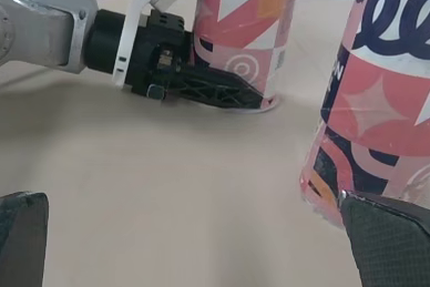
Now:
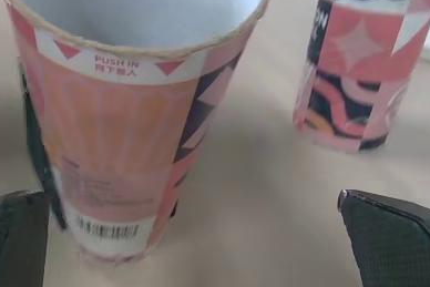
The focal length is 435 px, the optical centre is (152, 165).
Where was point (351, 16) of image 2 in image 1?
[369, 72]
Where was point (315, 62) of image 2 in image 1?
[325, 119]
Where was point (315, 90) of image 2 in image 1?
[322, 150]
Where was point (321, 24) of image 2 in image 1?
[337, 76]
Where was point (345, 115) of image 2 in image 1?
[352, 186]
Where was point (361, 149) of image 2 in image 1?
hidden
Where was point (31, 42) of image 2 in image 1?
moved
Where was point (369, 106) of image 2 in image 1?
[383, 182]
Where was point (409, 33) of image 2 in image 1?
out of view
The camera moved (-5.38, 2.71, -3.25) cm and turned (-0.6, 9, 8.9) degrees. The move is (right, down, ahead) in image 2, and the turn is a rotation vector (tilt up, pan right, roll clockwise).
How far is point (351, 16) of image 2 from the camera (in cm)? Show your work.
Same point in image 1: (369, 72)
Lens distortion: small
Without the rotation = (369, 72) rotated by (0.6, -9, -8.9) degrees = (274, 47)
Disparity in x = 274 - 351 = -77 px
Pixels from centre = 274 - 152 = 122 px
Depth = (focal length * move right - pixels from centre * move ahead) / disparity = (435 * (-5.38) - 122 * (-3.25)) / (-77) = (-2340.3 - (-396.5)) / (-77) = -1943.8 / (-77) = 25.2 cm
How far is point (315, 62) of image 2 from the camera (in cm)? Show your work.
Same point in image 1: (325, 119)
Lens distortion: small
Without the rotation = (325, 119) rotated by (0.6, -9, -8.9) degrees = (241, 97)
Disparity in x = 241 - 315 = -74 px
Pixels from centre = 241 - 152 = 89 px
Depth = (focal length * move right - pixels from centre * move ahead) / disparity = (435 * (-5.38) - 89 * (-3.25)) / (-74) = (-2340.3 - (-289.25)) / (-74) = -2051.05 / (-74) = 27.7 cm
